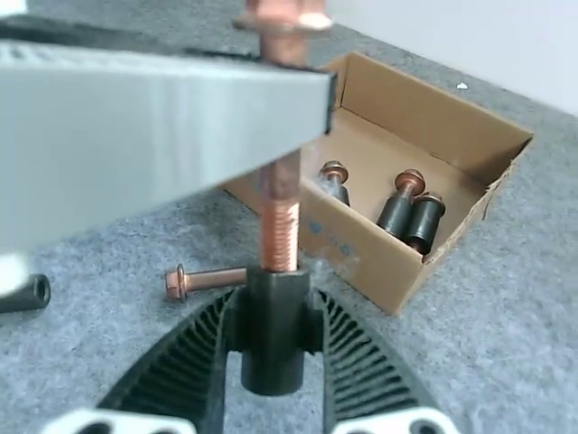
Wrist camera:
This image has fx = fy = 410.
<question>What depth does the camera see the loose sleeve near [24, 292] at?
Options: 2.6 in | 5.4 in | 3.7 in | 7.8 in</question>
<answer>7.8 in</answer>
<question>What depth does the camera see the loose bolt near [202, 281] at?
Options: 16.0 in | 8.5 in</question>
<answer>8.5 in</answer>
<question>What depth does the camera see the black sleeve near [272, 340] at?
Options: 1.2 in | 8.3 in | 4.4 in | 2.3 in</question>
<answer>4.4 in</answer>
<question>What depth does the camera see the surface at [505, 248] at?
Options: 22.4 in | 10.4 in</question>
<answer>10.4 in</answer>
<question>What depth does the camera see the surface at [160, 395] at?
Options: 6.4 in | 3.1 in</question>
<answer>3.1 in</answer>
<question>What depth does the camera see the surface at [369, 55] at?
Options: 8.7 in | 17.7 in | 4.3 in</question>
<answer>17.7 in</answer>
